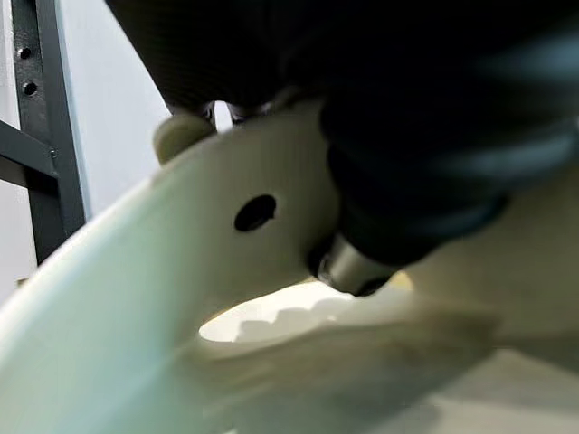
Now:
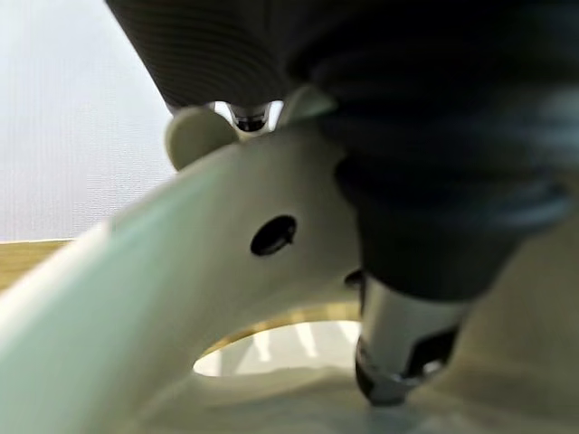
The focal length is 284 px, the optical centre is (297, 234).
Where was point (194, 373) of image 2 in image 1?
on the gripper
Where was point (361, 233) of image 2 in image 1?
on the gripper
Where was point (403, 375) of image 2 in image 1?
on the gripper
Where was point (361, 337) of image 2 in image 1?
on the gripper
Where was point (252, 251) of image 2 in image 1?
on the gripper
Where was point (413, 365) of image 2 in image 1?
on the gripper
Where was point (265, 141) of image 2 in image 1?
moved
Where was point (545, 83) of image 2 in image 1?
on the gripper
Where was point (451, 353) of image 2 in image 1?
on the gripper
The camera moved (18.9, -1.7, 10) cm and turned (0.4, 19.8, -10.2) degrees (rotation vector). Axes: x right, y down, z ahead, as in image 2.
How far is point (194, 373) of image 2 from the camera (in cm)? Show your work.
In image 1: it moves with the camera, so can't triangulate
Depth ≈ 9.6 cm
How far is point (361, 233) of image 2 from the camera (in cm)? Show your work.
In image 1: it moves with the camera, so can't triangulate
Depth ≈ 6.6 cm
